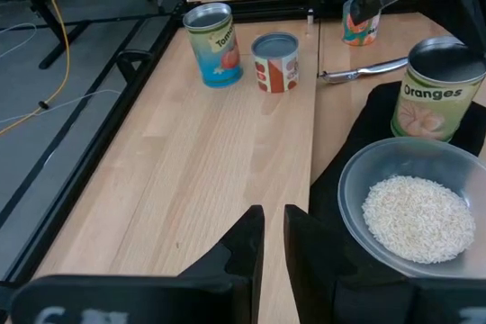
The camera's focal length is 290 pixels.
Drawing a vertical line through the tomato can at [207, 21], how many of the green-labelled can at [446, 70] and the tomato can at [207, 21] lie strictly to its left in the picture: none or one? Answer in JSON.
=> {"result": "none"}
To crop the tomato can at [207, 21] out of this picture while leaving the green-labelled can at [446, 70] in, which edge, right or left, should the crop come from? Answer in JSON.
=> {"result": "left"}
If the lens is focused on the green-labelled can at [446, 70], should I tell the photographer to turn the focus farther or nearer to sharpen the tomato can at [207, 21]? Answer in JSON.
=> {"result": "farther"}
